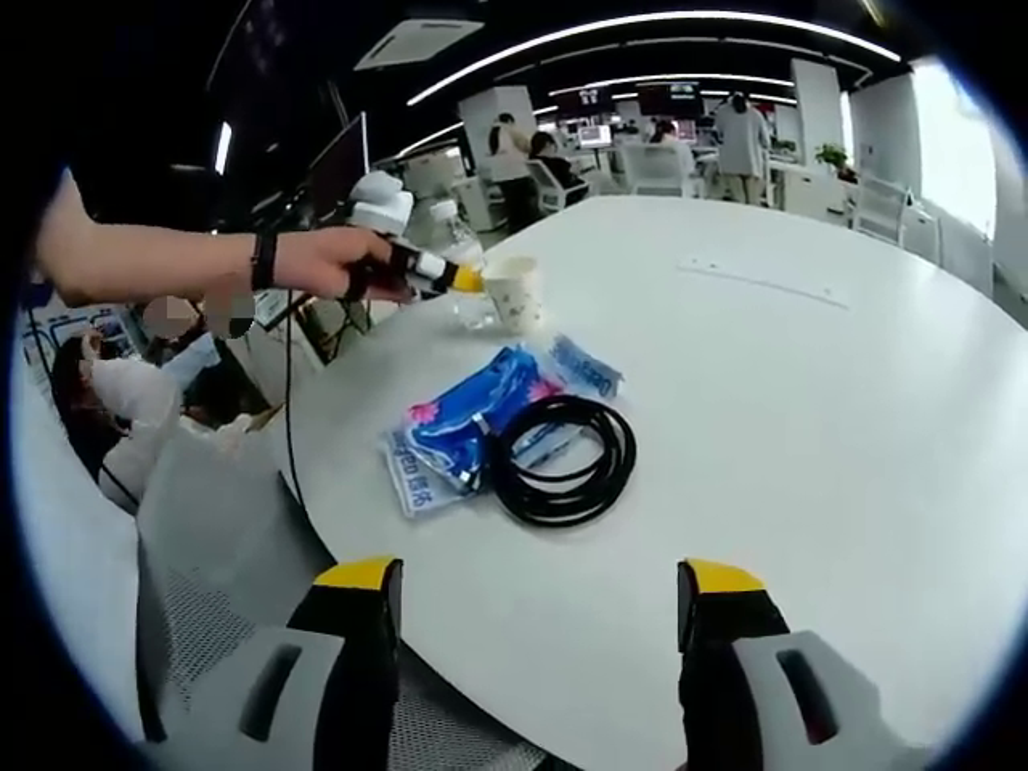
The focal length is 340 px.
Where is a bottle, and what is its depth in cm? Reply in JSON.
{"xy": [455, 241], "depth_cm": 37.5}
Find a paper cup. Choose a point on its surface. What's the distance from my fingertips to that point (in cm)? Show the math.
Where the fingertips would meet: pixel (559, 540), depth ≈ 12.8 cm
Paper cup: pixel (511, 280), depth ≈ 35.3 cm
Ahead = object depth - fingertip depth = 35.3 - 12.8 = 22.5 cm
Right of the fingertips ≈ -3.3 cm
Down from the fingertips ≈ -18.8 cm
Distance = √(ahead² + right² + down²) = √(22.5² + (-3.3)² + (-18.8)²) = 29.5 cm
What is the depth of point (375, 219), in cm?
28.5
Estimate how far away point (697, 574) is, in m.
0.089
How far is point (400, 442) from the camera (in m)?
0.284
